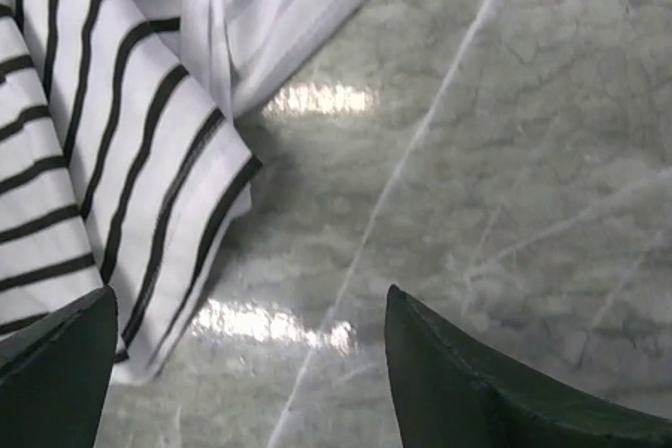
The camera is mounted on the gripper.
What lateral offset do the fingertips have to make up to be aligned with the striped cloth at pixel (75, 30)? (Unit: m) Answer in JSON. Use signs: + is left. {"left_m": 0.062}
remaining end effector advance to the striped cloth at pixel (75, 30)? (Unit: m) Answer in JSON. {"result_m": 0.099}
